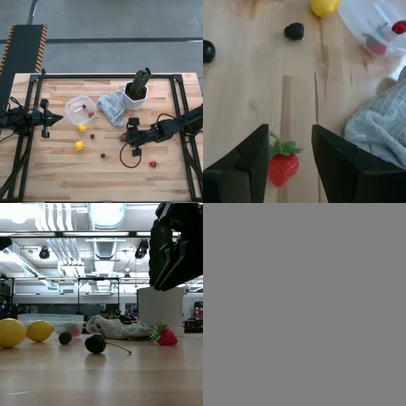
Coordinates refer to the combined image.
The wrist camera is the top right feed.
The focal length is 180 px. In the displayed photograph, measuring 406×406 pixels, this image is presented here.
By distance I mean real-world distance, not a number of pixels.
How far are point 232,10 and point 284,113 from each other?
0.160 m

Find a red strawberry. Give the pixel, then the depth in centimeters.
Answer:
[284,166], 16.2 centimeters

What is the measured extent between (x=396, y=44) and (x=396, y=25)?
0.254ft

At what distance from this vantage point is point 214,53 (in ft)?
0.632

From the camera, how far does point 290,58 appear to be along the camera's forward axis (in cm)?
24.4

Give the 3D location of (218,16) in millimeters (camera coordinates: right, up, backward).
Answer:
(-113, 112, -227)

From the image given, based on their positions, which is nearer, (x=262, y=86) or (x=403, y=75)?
(x=262, y=86)

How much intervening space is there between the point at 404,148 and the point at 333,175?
6.85 inches

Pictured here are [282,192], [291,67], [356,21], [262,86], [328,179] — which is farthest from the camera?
[356,21]

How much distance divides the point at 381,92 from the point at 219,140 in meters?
0.228

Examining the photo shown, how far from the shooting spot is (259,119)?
19.8 cm

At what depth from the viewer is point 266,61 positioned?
229 mm

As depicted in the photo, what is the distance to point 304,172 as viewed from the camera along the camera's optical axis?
19.5cm

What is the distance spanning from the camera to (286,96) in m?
0.221

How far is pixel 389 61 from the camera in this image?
0.314 meters

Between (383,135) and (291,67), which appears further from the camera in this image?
(291,67)

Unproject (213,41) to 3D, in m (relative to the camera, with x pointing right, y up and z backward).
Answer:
(-0.113, 0.074, -0.211)

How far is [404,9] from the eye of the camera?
381 mm
